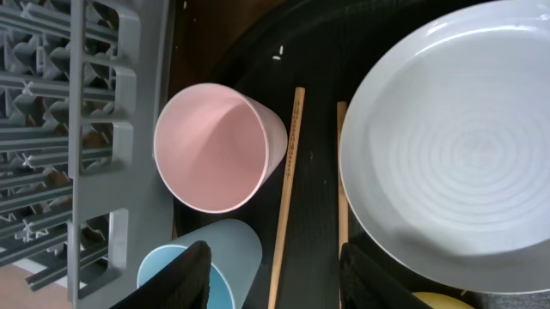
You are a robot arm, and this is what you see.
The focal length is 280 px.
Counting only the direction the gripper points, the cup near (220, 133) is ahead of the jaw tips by 138 millimeters.
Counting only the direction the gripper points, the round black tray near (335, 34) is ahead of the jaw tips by 162 millimeters.
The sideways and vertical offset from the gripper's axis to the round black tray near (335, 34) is 48 millimeters right and 66 millimeters up.
